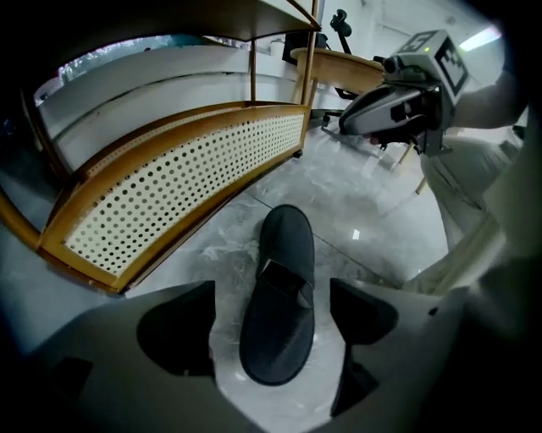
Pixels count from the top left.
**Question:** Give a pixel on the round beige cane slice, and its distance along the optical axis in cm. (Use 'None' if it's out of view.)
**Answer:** None

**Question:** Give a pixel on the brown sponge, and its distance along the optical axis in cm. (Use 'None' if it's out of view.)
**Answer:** None

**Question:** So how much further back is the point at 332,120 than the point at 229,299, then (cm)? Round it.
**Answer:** 92 centimeters.

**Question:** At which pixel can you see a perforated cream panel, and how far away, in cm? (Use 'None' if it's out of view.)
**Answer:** 168,195, 15 centimeters

